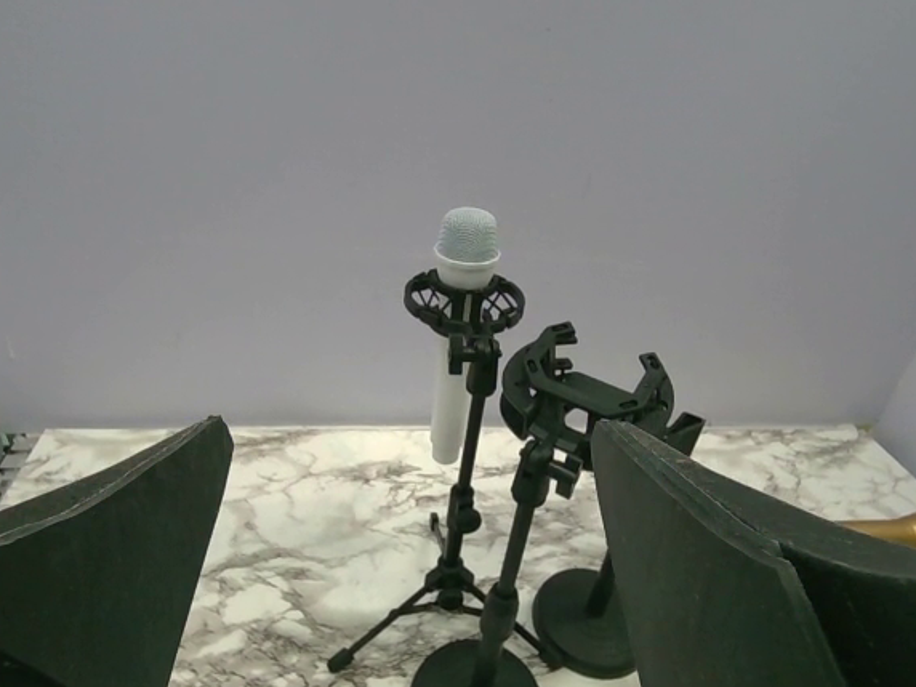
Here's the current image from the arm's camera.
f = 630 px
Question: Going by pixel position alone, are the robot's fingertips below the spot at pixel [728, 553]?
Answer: No.

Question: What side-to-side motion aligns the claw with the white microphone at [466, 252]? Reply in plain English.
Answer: 1.0 in right to line up with the white microphone at [466, 252].

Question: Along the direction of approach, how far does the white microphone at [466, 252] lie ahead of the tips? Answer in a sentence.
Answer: That'd be 10.6 in.

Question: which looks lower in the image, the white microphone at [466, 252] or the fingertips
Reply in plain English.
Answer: The fingertips are lower in the image.

